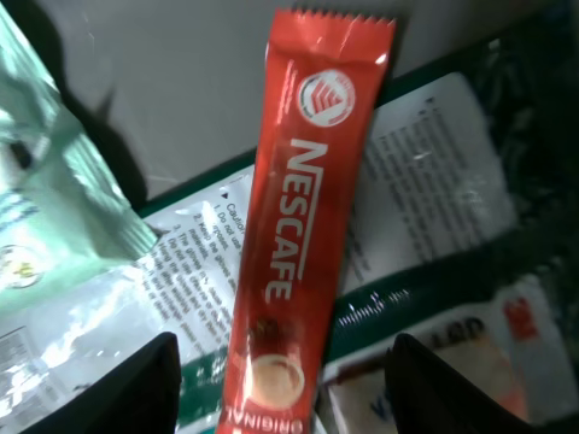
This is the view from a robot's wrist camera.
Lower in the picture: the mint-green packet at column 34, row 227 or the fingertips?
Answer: The fingertips
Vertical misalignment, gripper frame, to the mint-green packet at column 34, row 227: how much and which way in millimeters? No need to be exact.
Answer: Up 22 millimeters
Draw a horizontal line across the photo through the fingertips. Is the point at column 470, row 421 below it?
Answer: Yes
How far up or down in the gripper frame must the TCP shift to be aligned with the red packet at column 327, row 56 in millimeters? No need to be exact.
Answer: Up 65 millimeters
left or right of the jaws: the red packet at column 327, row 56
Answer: Right
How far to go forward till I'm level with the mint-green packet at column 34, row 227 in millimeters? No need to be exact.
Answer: About 24 millimeters
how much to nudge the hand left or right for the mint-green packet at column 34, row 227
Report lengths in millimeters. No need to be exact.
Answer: Left 67 millimeters
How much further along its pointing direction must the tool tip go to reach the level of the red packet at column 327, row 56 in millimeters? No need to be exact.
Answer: About 44 millimeters
